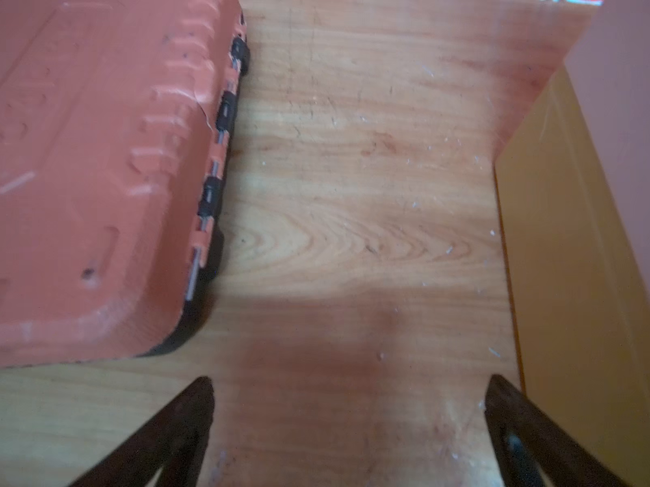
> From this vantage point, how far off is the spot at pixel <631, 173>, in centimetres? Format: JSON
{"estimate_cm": 8.6}
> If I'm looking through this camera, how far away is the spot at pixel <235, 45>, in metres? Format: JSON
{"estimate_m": 0.203}
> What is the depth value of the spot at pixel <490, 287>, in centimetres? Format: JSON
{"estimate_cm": 15.3}
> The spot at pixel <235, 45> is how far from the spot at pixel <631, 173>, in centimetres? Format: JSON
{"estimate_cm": 23.7}
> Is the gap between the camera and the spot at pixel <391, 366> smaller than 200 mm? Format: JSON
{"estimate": true}
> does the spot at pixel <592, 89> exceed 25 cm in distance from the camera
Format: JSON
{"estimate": false}
